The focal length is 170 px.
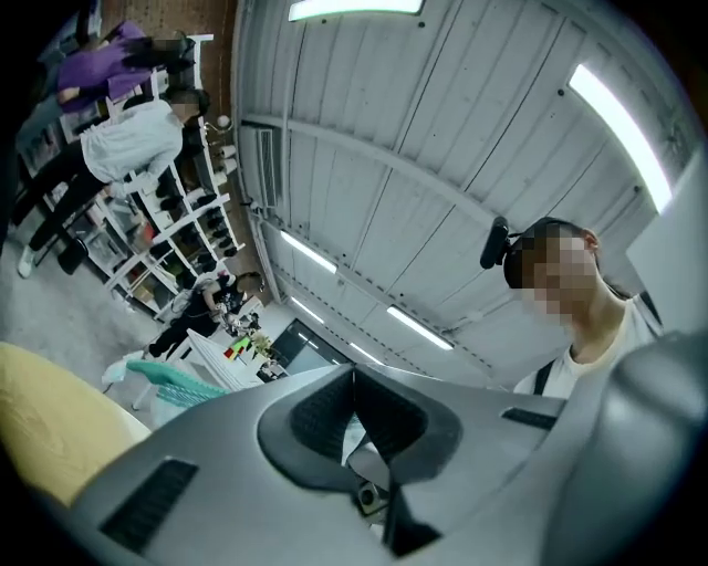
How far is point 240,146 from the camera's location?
6.377 feet

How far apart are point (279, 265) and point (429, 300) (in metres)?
4.19

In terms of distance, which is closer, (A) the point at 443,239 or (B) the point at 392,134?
(B) the point at 392,134

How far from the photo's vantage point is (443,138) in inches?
43.19

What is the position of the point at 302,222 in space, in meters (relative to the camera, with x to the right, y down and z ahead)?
(-0.931, -1.118, 2.927)

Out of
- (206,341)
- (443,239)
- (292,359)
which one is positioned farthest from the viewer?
(292,359)

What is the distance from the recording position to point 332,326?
5.31m

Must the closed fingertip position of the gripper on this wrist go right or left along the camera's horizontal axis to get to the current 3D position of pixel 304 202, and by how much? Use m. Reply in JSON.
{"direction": "left", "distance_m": 0.802}

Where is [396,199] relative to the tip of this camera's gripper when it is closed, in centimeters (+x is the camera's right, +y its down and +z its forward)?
(49.1, -100.9, 165.2)

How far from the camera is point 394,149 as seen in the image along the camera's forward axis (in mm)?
1375

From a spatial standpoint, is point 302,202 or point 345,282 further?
point 345,282

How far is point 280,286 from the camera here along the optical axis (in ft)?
17.17

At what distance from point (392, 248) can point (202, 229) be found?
2782 millimetres

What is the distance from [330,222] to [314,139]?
1.22 m

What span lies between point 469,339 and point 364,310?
7.324 feet

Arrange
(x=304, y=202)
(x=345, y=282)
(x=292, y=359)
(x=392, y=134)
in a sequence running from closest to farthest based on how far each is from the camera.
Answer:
(x=392, y=134) < (x=304, y=202) < (x=345, y=282) < (x=292, y=359)

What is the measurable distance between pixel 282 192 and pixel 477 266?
3.13m

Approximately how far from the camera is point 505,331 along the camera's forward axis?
1.98 m

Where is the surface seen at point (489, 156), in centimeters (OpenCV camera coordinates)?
(116.6, -108.4, 98.1)

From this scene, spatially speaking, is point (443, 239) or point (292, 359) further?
point (292, 359)

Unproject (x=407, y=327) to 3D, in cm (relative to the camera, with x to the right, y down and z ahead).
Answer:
(113.3, 93.1, 330.6)

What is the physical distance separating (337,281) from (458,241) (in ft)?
8.13

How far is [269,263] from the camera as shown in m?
4.22

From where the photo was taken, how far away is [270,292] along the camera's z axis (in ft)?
17.57

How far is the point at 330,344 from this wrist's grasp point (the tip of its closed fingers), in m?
6.05

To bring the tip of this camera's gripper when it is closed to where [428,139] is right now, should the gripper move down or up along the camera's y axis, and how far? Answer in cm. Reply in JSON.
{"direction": "up", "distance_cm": 135.9}

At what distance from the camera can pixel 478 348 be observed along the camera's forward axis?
2548 mm
